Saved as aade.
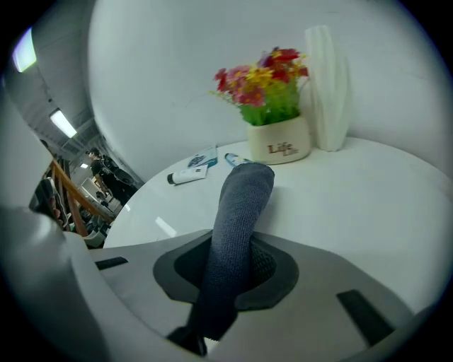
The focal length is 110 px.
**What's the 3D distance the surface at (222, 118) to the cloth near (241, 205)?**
307 millimetres.

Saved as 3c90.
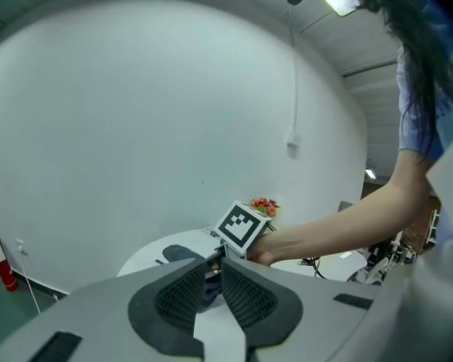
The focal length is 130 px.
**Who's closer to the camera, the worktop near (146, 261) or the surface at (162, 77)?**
The worktop near (146, 261).

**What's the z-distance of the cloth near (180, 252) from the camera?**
253 millimetres.

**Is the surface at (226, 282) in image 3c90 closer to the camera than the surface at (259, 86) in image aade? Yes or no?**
Yes.

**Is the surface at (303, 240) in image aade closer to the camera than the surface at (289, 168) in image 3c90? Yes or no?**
Yes.

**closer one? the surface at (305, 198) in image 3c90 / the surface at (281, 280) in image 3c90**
The surface at (281, 280) in image 3c90.

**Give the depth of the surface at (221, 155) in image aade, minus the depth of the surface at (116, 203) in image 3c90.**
-133 millimetres.

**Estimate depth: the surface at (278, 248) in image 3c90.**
189 millimetres.

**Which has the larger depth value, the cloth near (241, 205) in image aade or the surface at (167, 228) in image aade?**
The surface at (167, 228) in image aade.

